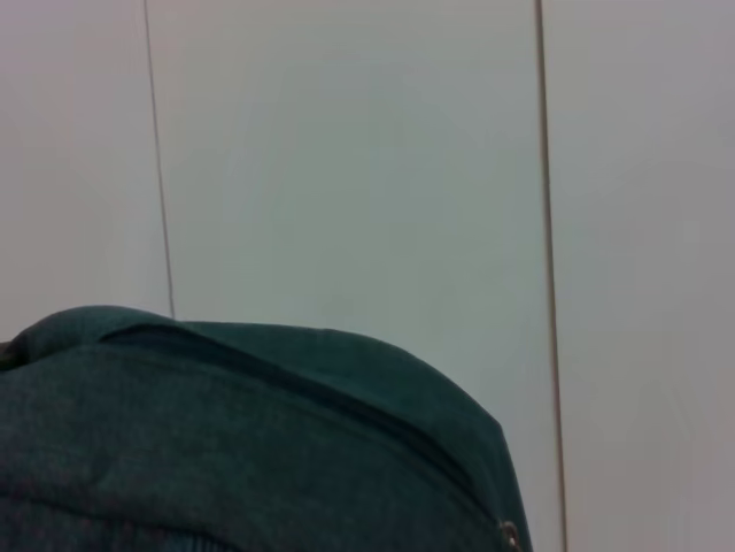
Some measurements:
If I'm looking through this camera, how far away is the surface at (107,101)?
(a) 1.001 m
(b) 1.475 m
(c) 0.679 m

(c)

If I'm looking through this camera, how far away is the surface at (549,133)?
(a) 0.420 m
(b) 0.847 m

(a)

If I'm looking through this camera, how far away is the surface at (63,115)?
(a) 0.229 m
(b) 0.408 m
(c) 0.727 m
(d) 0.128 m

(c)

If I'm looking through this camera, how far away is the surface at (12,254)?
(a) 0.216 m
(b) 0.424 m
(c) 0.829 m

(c)

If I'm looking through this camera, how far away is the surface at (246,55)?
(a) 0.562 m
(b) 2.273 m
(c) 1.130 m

(a)

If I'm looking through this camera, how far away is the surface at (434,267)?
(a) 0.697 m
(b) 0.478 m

(b)

